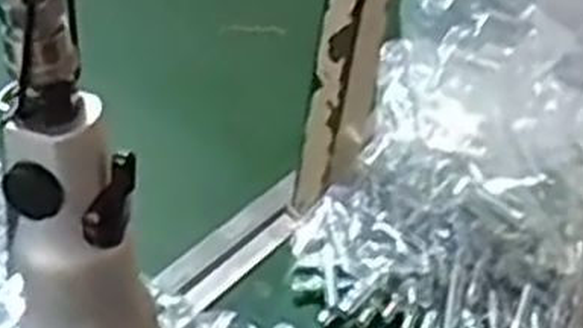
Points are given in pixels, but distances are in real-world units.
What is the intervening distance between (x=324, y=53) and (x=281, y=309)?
16.0 centimetres

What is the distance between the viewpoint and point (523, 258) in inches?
25.39

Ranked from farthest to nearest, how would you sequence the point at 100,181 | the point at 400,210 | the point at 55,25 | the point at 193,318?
the point at 400,210 → the point at 193,318 → the point at 100,181 → the point at 55,25

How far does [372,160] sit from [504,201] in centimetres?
9.1

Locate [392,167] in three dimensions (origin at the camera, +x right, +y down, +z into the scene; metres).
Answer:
(0.067, 0.003, 0.693)

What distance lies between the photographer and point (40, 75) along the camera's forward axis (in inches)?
13.85

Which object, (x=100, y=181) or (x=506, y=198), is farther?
(x=506, y=198)

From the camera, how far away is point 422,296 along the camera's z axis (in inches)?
24.93

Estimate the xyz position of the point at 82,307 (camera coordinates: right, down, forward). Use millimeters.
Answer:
(-81, 55, 397)

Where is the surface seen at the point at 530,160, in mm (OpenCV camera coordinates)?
(166, -3, 720)

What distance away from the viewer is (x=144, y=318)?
42.7cm

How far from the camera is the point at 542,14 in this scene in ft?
2.266

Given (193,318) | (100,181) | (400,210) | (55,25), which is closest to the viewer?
(55,25)

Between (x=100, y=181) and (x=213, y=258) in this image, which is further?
(x=213, y=258)

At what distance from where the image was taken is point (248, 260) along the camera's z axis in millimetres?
673

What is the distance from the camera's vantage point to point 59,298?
0.394m

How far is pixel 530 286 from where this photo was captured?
646 millimetres

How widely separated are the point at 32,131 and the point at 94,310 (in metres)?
0.080

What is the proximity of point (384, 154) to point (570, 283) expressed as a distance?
145mm

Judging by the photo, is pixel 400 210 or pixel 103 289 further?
pixel 400 210

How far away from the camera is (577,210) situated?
0.715m

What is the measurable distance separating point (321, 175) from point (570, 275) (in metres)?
0.169

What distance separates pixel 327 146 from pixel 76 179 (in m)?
0.303
